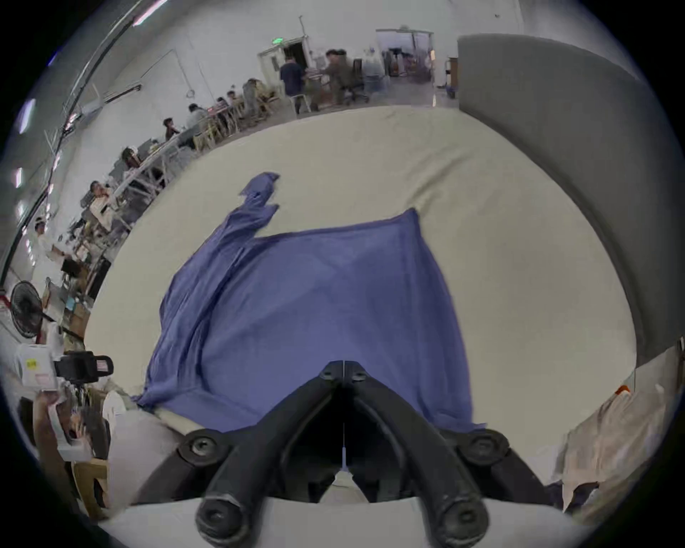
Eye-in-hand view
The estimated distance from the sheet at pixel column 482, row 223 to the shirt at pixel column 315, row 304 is 33.5 centimeters.
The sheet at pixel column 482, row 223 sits 31.6 centimeters from the camera.
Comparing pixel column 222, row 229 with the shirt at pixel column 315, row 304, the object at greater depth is pixel column 222, row 229.
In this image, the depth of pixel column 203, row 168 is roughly 85.9 centimeters.
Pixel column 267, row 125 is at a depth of 325.0 centimeters.
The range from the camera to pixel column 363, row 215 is 37.5 centimeters.
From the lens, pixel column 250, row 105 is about 312.8 centimeters away.
